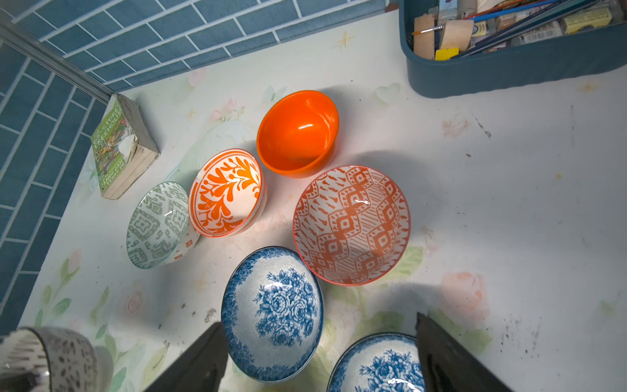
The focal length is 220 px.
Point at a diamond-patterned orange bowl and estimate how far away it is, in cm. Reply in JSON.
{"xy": [351, 214], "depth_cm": 27.1}
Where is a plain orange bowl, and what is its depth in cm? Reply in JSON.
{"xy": [297, 134], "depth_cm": 32.0}
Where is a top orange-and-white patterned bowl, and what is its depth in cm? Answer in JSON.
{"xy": [229, 192], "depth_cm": 32.7}
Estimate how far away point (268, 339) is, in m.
0.253
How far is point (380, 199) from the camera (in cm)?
24.9
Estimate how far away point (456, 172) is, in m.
0.256
